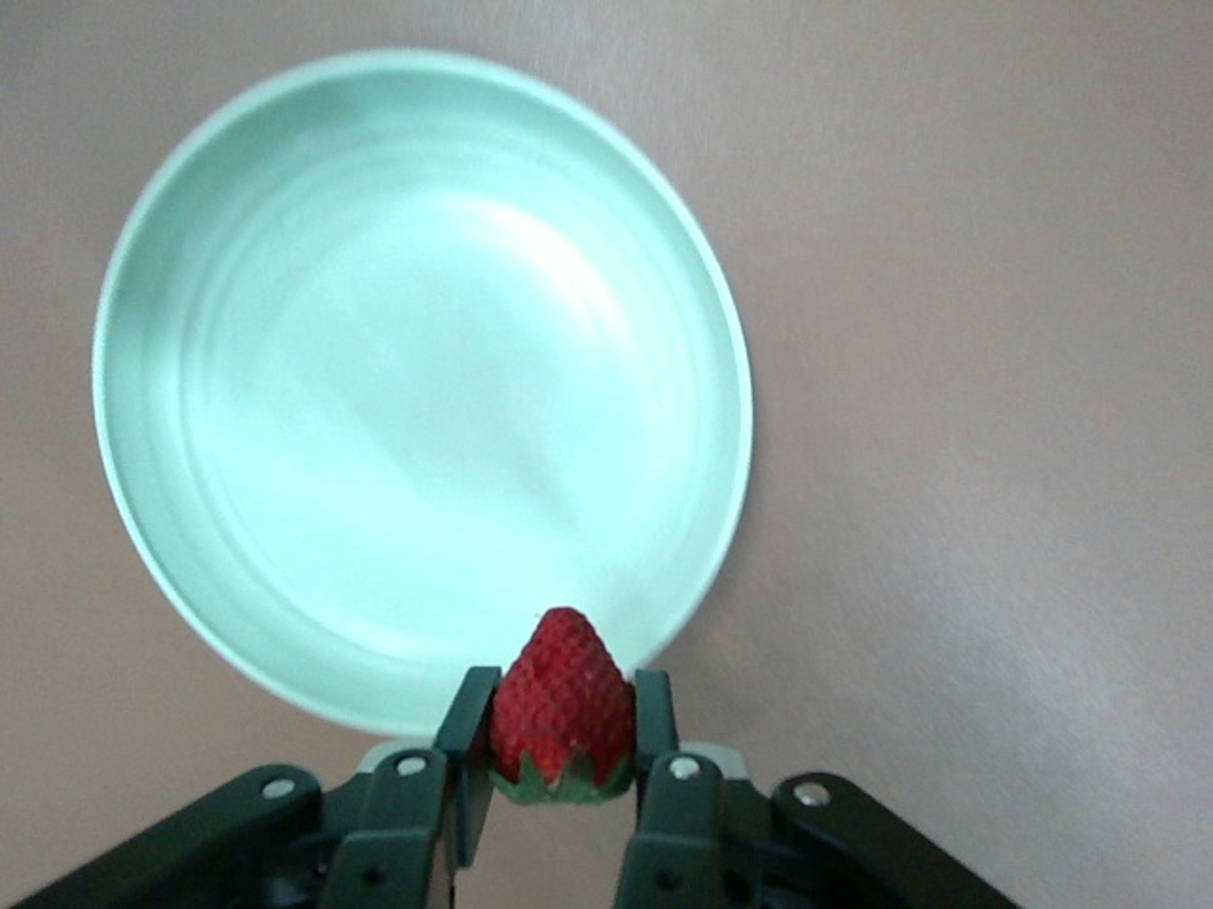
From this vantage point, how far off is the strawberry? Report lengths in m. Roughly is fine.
0.13 m
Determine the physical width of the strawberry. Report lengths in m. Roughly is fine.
0.03 m
